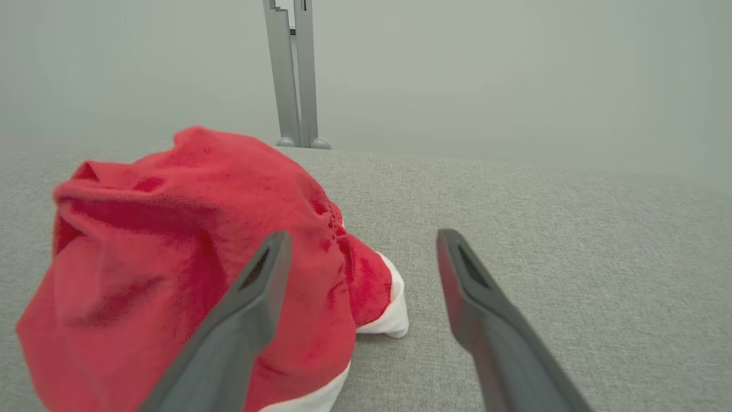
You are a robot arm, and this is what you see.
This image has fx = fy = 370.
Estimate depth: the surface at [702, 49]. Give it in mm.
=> 569 millimetres.
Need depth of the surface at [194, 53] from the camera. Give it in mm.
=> 644 millimetres.
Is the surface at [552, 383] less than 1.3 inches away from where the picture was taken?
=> No.
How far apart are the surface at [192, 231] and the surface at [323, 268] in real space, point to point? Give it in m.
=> 0.05 metres.
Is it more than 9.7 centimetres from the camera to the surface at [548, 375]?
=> No.
